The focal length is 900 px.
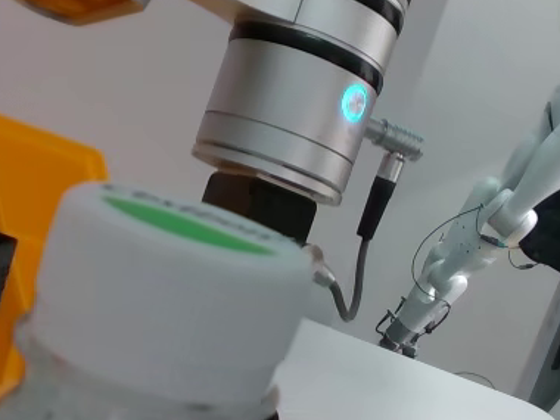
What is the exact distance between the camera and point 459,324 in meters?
2.557

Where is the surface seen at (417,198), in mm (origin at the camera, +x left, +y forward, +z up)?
(-420, 2724, 36)

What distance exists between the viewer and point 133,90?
0.837 meters

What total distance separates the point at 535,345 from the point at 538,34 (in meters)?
0.989

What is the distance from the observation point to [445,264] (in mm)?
1959

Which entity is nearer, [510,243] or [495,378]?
[510,243]

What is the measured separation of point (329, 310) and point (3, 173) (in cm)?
40.0

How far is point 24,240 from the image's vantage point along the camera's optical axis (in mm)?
522

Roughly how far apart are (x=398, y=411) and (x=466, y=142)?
217.7cm

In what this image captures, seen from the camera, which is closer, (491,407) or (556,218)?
(491,407)

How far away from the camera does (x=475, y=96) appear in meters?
2.682

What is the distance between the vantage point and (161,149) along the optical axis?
0.841 m

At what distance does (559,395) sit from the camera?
79.15 inches

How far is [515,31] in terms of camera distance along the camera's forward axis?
8.623 feet

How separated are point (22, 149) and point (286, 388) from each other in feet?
0.742

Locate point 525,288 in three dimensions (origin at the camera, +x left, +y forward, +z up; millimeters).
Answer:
(-701, 2532, -223)

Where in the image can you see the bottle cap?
(177,273)

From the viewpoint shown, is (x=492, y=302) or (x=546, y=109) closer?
(x=546, y=109)
